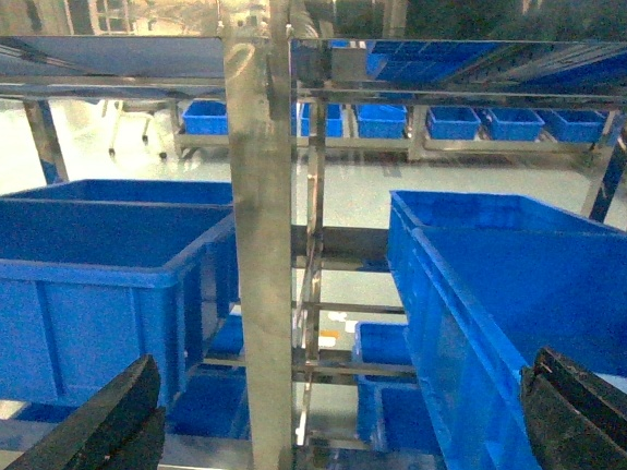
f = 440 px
(1) Measure how far the blue tray at (64, 289) is from the gripper's fingertips.
[A] 0.047m [B] 0.097m [C] 0.200m [D] 0.415m
Solution: [D]
